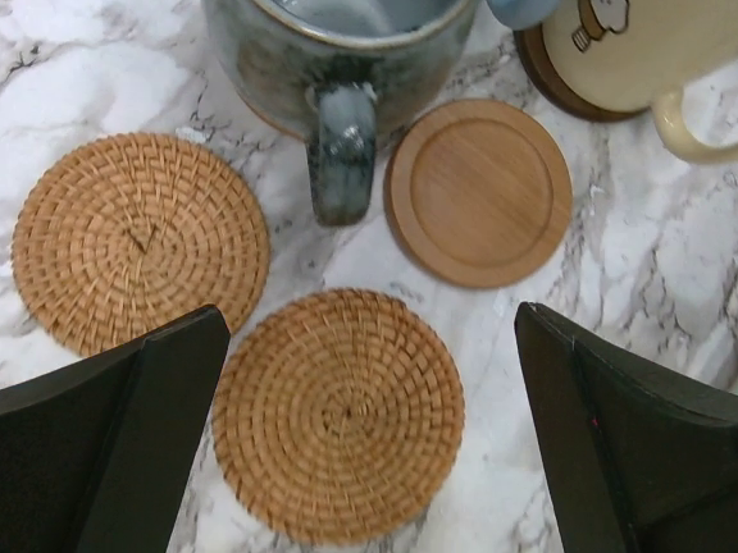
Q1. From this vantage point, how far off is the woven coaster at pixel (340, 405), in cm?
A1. It's about 21.4 cm away.

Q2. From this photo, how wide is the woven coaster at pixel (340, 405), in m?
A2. Roughly 0.106 m.

